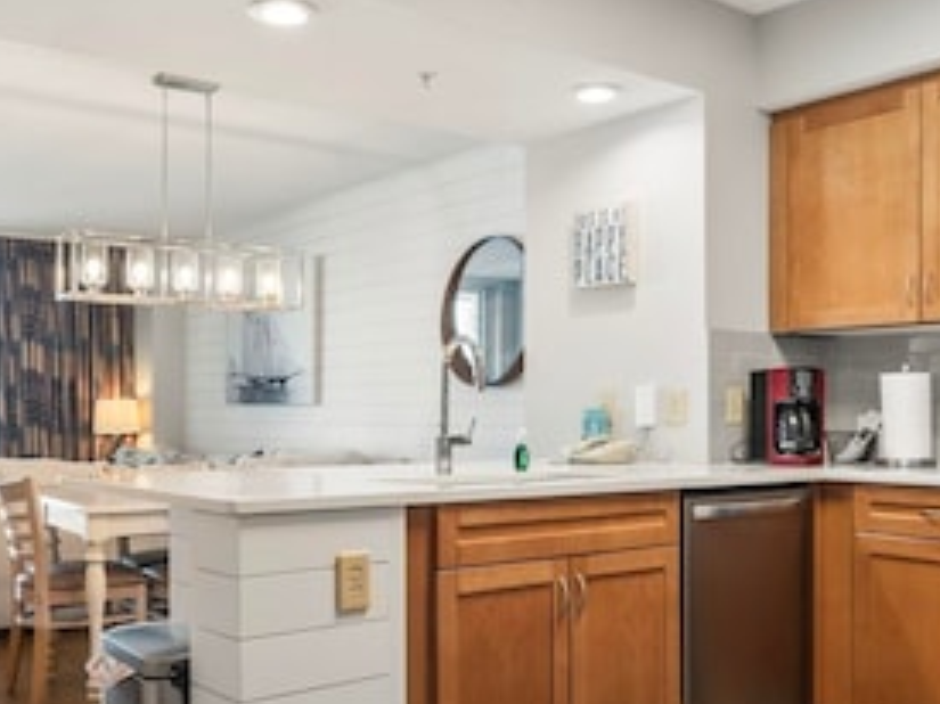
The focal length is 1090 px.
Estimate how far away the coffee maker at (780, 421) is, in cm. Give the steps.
Edges: (784, 366), (784, 464)
Real span ≈ 35.1 cm
Span in the image = 464 - 366 = 98 px
Depth = focal length · real span / span in the image = 1090 · 35.1 / 98 = 390.4 cm
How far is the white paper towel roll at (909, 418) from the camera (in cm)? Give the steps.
Edges: (905, 369), (907, 467)
Real span ≈ 32.1 cm
Span in the image = √((907 - 905)² + (467 - 369)²) = 98 px
Depth = focal length · real span / span in the image = 1090 · 32.1 / 98 = 357.0 cm
